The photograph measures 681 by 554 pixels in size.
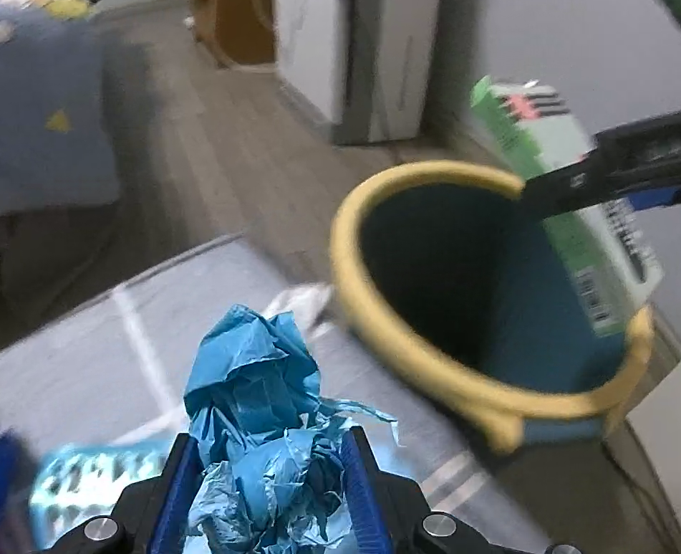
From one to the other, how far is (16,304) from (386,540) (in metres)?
0.679

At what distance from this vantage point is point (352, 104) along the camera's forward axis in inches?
35.14

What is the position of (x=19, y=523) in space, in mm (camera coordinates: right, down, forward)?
(-176, 134, 168)

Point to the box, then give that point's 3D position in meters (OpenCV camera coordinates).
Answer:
(587, 262), at (0.116, -0.010, 0.184)

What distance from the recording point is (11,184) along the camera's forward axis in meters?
0.407

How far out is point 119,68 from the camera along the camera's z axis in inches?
53.88

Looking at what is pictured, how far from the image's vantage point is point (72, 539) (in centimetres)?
5.7

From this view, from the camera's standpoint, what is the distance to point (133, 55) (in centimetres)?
149.8

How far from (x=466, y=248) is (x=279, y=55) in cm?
90.5

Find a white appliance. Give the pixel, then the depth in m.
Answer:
[359,6], 0.740 m

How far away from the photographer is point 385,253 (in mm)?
401

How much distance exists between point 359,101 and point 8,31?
69.3 cm

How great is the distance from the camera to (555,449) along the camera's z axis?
48.2 cm

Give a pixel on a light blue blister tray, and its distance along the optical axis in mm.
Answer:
(87, 479), 188 mm

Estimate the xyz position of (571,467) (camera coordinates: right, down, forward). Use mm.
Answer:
(303, 225, 466)

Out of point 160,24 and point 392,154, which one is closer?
point 392,154

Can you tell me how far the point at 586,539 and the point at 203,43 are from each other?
184.9cm

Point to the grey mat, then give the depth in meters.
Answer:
(101, 357), 0.253 meters

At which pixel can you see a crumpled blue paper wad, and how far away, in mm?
(266,436), 114 mm

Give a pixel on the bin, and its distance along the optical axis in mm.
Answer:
(445, 264), 458 mm

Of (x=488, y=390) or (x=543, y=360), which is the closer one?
(x=488, y=390)

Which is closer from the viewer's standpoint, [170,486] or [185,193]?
[170,486]

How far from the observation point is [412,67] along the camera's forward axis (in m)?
0.886
